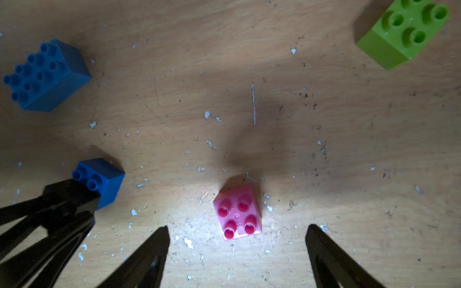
Operator: Turn the picture a quarter turn clockwise: would the dark blue brick at 95,173 be above or below the green brick at 412,20?
Robot: above
Operator: If the arm carries something sideways from the pink square brick at 236,203 to the green brick at 412,20, which direction does it move across the picture, left or right?
Robot: right
Operator: From the camera's view, which side of the dark blue brick at 95,173 should I push, right or left, to slide it away from the pink square brick at 236,203?
Robot: right
Operator: When a scanner sweeps this picture from top to bottom, does it reach the green brick at 412,20 earlier than the pink square brick at 236,203?
Robot: yes
Operator: Going from the bottom of the image toward the top, which do you get to later: the green brick at 412,20 or the dark blue brick at 95,173?
Robot: the green brick
